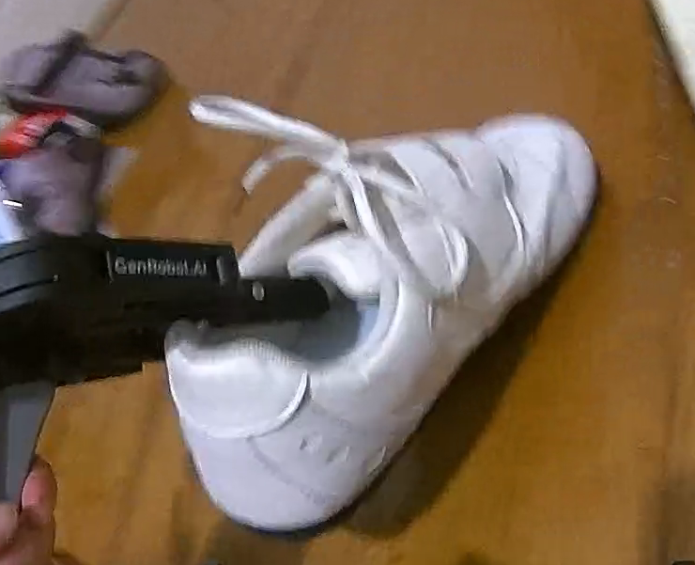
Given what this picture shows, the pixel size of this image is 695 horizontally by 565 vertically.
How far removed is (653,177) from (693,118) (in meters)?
0.047

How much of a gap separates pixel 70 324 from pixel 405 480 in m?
0.179

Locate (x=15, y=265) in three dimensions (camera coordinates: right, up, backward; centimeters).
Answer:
(-9.1, 0.8, -17.8)

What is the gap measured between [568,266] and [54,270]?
0.782ft

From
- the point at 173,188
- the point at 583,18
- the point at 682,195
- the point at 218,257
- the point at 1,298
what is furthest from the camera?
the point at 173,188

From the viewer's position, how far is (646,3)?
42.2 cm

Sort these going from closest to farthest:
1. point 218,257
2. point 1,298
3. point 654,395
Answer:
point 1,298, point 218,257, point 654,395

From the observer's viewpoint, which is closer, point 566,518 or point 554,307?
point 566,518

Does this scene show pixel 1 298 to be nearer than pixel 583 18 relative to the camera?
Yes

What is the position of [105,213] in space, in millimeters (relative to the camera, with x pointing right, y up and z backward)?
(-262, 80, -732)

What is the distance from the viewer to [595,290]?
1.026 feet

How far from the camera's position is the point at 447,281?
241 mm

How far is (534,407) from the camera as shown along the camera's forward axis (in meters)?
0.295

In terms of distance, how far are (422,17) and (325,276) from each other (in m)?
0.406

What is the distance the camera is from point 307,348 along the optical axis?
0.239 metres

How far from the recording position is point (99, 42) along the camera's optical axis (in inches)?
53.11

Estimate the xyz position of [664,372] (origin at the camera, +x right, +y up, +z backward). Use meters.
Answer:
(0.130, -0.035, -0.268)

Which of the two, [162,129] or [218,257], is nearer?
[218,257]

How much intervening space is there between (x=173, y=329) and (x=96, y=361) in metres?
0.032

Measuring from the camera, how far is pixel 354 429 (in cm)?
22.9

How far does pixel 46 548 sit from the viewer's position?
0.214 m

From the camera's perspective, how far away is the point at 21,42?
4.268 feet

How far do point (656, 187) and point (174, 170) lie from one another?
0.482m
